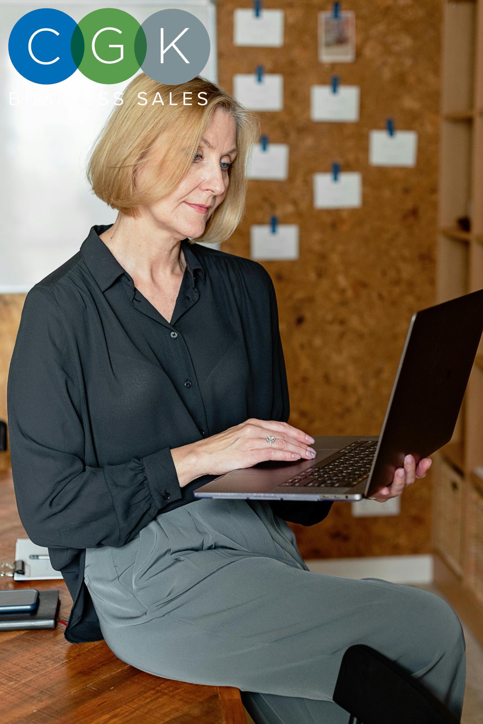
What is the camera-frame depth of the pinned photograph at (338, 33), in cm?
299.6
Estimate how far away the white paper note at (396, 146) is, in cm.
311.9
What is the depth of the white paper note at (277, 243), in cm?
311.5
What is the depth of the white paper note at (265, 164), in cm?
305.3
